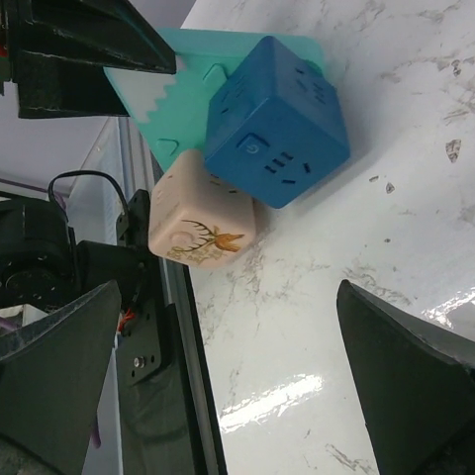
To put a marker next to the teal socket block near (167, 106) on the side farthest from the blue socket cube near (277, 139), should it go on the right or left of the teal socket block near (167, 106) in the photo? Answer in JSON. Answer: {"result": "left"}
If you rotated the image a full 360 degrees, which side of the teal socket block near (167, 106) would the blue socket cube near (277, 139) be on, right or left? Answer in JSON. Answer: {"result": "right"}
